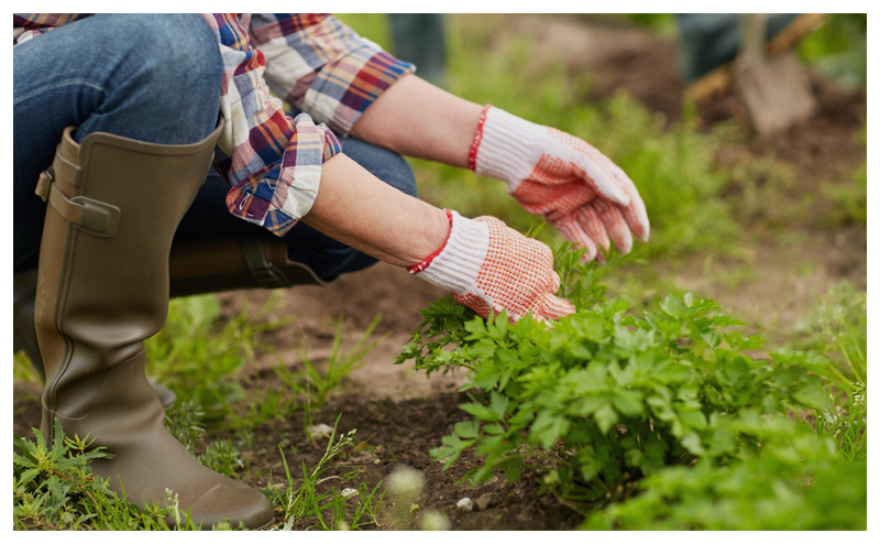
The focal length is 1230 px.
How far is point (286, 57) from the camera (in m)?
1.30
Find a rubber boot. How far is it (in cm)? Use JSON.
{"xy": [118, 316], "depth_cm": 111.3}
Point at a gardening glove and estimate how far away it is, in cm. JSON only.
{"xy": [561, 181], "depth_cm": 128.0}
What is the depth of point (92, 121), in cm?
106.8
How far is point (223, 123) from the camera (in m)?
1.10
